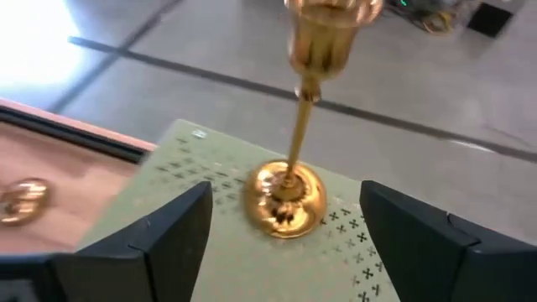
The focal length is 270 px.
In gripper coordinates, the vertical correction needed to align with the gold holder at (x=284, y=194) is 4.8 cm down.
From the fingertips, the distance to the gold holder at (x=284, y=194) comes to 9.9 cm.
